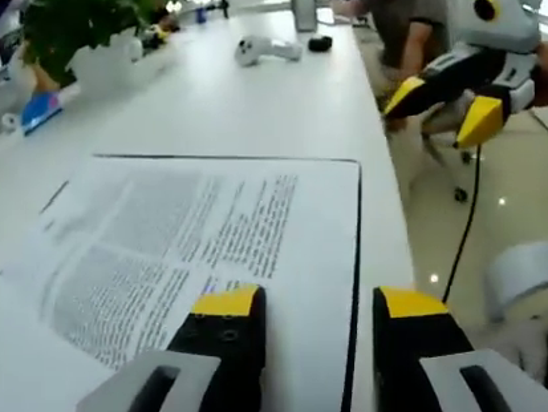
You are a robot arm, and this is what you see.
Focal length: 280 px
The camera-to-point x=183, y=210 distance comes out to 19.5 centimetres.
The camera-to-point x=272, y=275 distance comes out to 14.6 centimetres.
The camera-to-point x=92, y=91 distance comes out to 49.6 centimetres.
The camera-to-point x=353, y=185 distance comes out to 18.7 centimetres.
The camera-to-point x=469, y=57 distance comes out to 18.3 centimetres.
